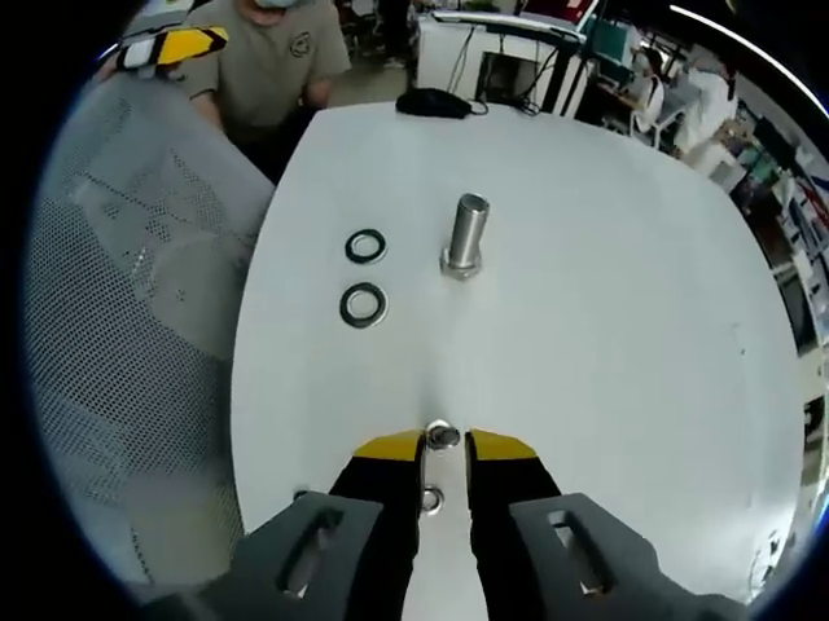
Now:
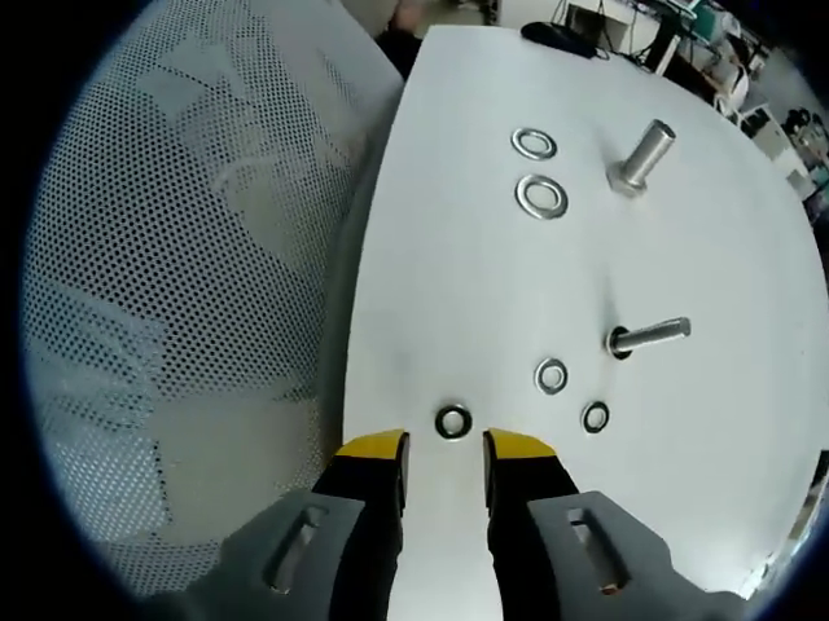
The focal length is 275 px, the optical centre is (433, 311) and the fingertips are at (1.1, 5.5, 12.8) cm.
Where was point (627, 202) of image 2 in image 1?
[460, 285]
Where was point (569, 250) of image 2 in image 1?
[381, 356]
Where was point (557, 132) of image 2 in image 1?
[391, 224]
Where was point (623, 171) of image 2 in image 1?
[450, 255]
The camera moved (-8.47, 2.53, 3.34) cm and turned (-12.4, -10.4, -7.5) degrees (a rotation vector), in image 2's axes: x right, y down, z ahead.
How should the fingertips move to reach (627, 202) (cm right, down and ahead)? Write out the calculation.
In image 1: (460, 285)
Lens distortion: too large to triangulate
Estimated depth ≈ 15.7 cm
Right of the camera ≈ 14.7 cm
Down from the camera ≈ -8.2 cm
Offset = (right, down, depth) − fingertips = (14.7, -8.2, 15.7) − (1.1, 5.5, 12.8) = (13.6, -13.7, 2.9) cm
Between the fingers? no
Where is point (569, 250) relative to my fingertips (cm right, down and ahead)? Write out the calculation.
In image 1: (381, 356)
Lens distortion: too large to triangulate
Estimated depth ≈ 15.2 cm
Right of the camera ≈ 8.4 cm
Down from the camera ≈ -3.8 cm
Offset = (right, down, depth) − fingertips = (8.4, -3.8, 15.2) − (1.1, 5.5, 12.8) = (7.3, -9.3, 2.4) cm
Between the fingers? no
